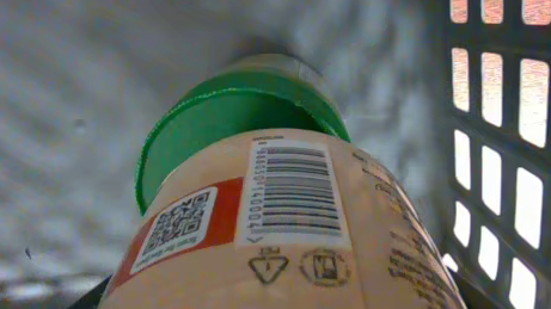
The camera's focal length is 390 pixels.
Need to know if the point at <426, 74> is further from the camera than the point at <249, 180>. Write 1 for yes and 0 for no. -> 1
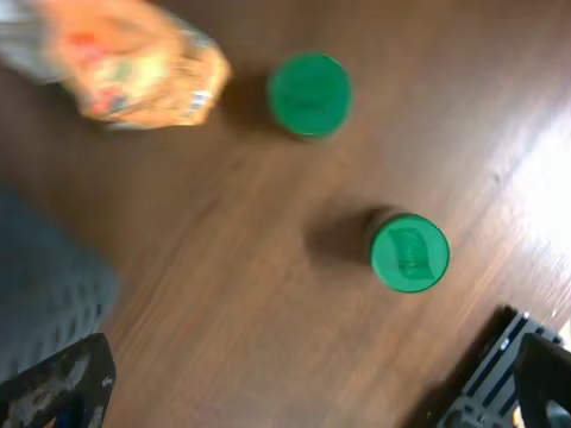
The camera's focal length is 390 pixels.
Need to know if the point at <525, 118> is further from the camera than the point at <244, 346>. Write 1 for yes and 0 for no. -> 0
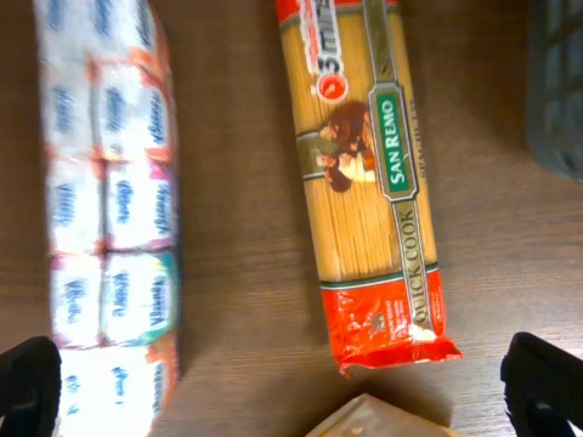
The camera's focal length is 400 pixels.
Need to know if the point at <509, 32> is further from the camera than the point at <164, 237>. Write 1 for yes and 0 for no. -> 1
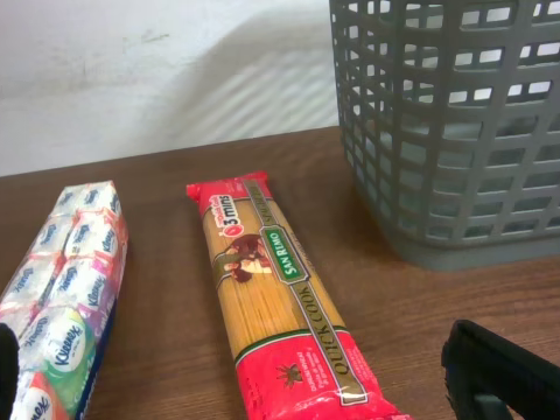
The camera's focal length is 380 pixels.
Need to know if the point at <396, 391> is further from the camera than the point at <120, 254>. Write 1 for yes and 0 for no. -> 0
